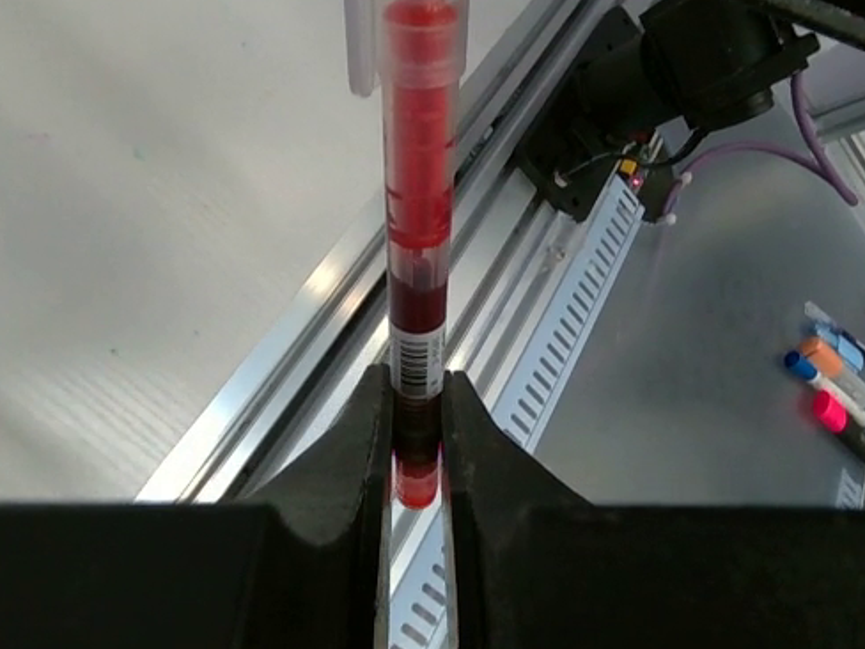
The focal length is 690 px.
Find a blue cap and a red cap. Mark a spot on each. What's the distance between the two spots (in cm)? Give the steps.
Blue cap: at (798, 366), depth ≈ 61.1 cm
Red cap: at (830, 414), depth ≈ 61.9 cm
Offset across the image ≈ 5.6 cm
Depth offset = 61.9 - 61.1 = 0.8 cm
Straight-line distance = √(offset across the image² + depth offset²) = √(5.6² + 0.8²) = 5.7 cm
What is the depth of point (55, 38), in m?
0.300
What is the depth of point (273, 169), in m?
0.352
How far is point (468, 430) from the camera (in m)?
0.103
